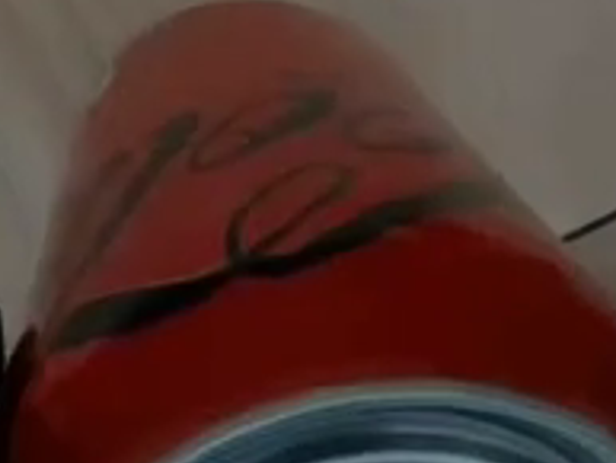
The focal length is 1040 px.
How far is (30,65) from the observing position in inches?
7.14

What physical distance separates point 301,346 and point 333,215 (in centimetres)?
1.5

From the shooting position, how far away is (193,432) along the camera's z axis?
78 mm

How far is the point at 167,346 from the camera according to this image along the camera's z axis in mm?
82

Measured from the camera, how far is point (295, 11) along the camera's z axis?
178 mm

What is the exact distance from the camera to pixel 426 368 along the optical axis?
0.258 feet

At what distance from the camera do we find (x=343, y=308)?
0.081 m

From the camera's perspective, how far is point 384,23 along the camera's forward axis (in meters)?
0.188

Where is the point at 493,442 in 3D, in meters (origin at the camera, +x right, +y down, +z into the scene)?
(0.014, 0.016, 0.079)

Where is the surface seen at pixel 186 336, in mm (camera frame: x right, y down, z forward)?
(-10, 8, 82)

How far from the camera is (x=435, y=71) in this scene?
0.630 ft

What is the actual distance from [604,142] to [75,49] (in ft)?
0.335

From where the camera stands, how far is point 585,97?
0.198 metres

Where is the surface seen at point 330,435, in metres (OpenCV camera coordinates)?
(0.002, 0.015, 0.078)
